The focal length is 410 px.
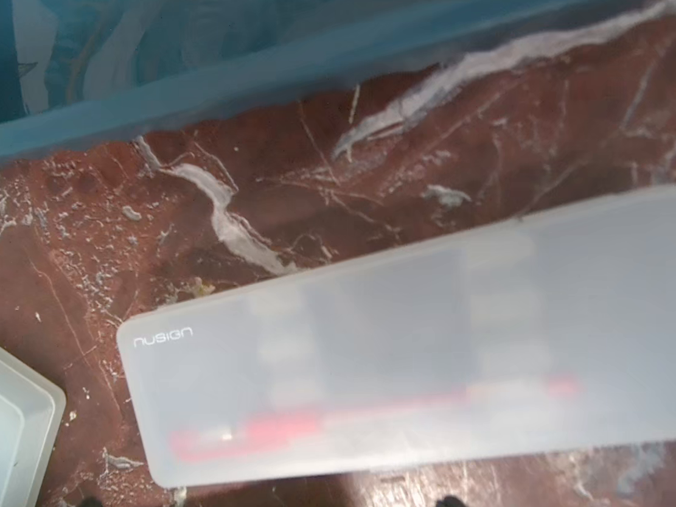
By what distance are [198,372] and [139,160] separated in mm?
93

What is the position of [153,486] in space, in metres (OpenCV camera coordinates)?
(-0.092, 0.108, 0.185)

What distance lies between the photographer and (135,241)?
179 millimetres

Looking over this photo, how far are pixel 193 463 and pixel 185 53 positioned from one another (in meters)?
0.16

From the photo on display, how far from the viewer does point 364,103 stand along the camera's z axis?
166mm

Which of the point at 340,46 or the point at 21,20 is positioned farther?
the point at 21,20

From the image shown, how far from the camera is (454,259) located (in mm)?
145

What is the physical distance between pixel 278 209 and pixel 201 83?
79mm

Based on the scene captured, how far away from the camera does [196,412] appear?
0.15 metres

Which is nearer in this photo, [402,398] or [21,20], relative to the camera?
[402,398]

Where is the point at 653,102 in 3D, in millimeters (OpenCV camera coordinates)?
(99, -45, 157)

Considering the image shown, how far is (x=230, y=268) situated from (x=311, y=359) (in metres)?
0.05

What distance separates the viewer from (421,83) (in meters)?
0.16

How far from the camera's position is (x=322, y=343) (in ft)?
0.50

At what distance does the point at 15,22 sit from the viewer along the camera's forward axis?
0.17 metres

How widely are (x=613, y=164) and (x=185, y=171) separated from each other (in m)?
0.16

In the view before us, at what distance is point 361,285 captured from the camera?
5.84 inches

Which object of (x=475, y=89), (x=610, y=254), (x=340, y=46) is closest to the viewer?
(x=340, y=46)

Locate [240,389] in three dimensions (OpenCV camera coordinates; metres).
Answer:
(-0.039, 0.050, 0.154)

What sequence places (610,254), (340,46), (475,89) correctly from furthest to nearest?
(475,89) → (610,254) → (340,46)

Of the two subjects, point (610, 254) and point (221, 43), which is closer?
point (610, 254)

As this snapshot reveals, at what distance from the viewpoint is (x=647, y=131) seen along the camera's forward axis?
0.16 metres

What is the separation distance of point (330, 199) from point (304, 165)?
0.056 ft
